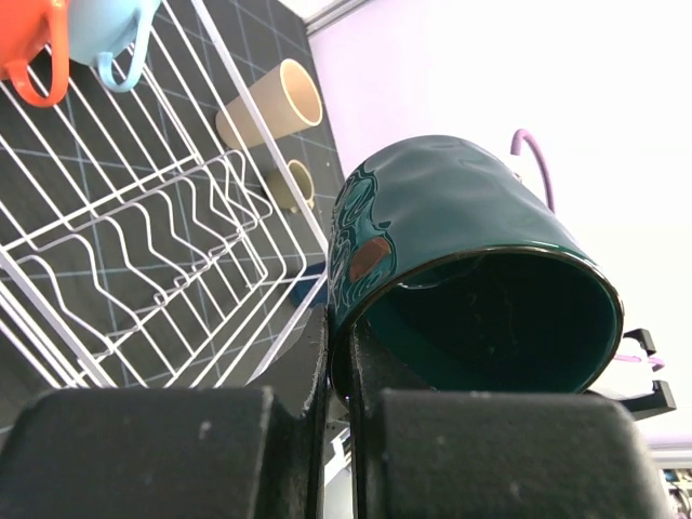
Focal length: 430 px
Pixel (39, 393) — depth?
Roughly 0.320 m
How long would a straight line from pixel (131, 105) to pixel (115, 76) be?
Roughly 0.032 m
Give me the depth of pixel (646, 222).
Roughly 0.715 m
